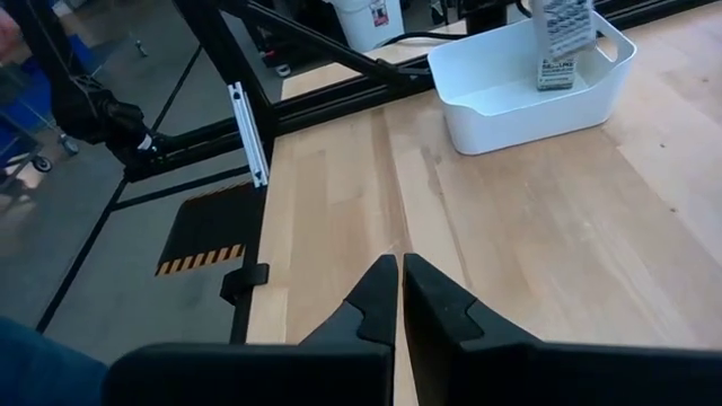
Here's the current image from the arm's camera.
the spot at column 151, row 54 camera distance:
380.2 cm.
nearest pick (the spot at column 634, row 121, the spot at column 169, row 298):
The spot at column 634, row 121.
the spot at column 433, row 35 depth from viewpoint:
64.6 cm.
